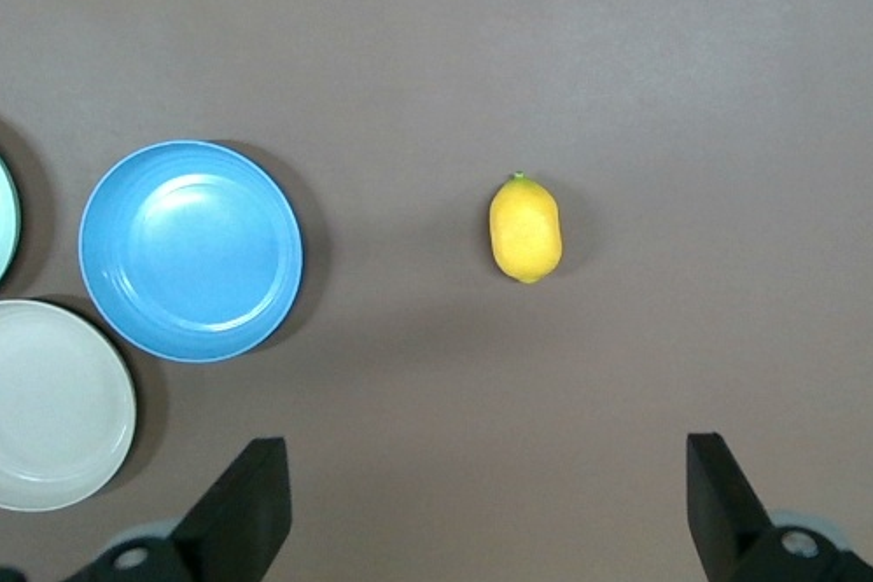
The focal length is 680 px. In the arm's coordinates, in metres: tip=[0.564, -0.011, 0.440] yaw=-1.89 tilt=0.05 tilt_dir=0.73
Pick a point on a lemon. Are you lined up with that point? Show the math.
Lemon: at (525, 228)
Spot straight below the gripper: (535, 226)
Gap right in the image ≈ -0.009 m
Gap up in the image ≈ -0.001 m
Image right, in the arm's axes = (cos(yaw), sin(yaw)) = (cos(-1.89), sin(-1.89)) = (-0.314, -0.949)
Image up, in the arm's axes = (-sin(yaw), cos(yaw)) = (0.949, -0.314)
Move = gap right × image right + gap up × image up = -0.009 × (-0.314, -0.949) + (-0.001) × (0.949, -0.314) = (0.002, 0.009) m
Goal = tip + move = (0.564, -0.011) + (0.002, 0.009) = (0.566, -0.002) m
Length of the move = √(0.002² + 0.009²) = 0.009 m
Lined up (within 0.02 m)? 0.009 < 0.02, so yes
